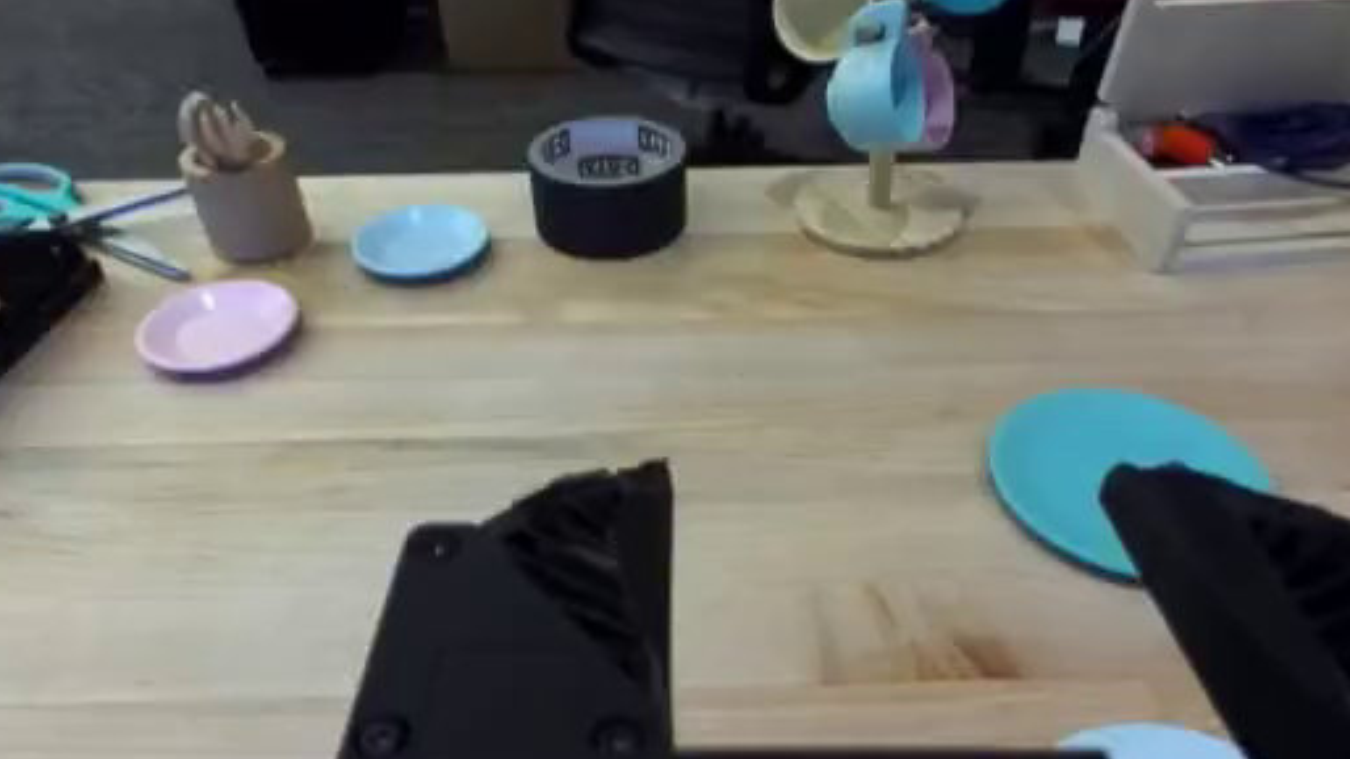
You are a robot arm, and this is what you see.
The width of the black tape roll located at (x=605, y=187) is 0.09 meters.
